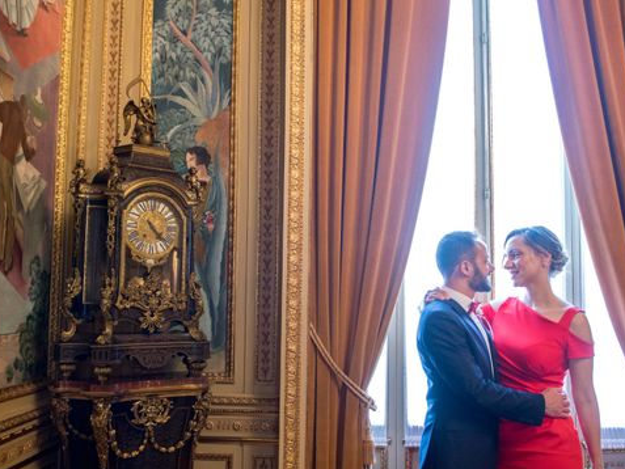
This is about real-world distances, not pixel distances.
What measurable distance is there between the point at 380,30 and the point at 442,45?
312 millimetres

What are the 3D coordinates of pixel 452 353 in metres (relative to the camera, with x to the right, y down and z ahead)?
(0.53, 0.45, 2.63)

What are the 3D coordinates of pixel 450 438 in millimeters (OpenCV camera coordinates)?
(535, 793, 2672)

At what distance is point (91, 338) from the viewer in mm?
2751

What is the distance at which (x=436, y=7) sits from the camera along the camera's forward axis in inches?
134

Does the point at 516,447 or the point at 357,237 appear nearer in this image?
the point at 516,447

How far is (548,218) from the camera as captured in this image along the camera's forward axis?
145 inches

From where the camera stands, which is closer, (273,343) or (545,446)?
(545,446)

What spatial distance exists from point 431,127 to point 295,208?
31.3 inches

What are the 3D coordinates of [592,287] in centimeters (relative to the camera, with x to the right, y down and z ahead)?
(146, 28, 362)

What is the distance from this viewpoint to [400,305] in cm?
361

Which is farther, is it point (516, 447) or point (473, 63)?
point (473, 63)

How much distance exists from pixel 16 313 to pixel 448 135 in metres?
2.31

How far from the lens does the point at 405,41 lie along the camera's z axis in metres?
3.35

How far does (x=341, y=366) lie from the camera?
125 inches

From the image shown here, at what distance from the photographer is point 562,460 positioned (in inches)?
105

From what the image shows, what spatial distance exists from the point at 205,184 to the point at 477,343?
135 centimetres

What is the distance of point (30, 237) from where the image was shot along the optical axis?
9.21 feet

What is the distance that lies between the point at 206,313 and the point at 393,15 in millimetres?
1709

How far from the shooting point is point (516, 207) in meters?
3.67

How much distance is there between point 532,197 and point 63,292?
95.0 inches
